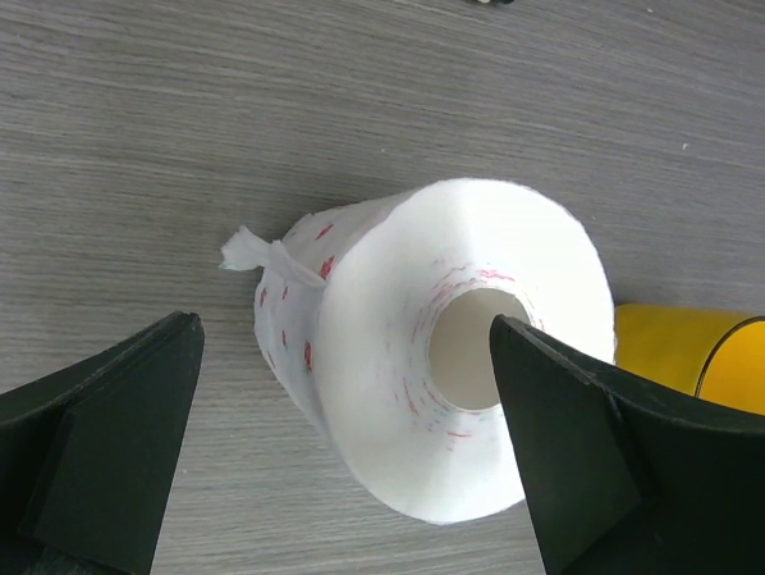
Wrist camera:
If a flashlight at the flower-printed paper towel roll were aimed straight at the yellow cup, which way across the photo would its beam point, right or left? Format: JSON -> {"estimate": "right"}
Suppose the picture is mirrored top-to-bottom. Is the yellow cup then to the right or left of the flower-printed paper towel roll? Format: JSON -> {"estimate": "right"}
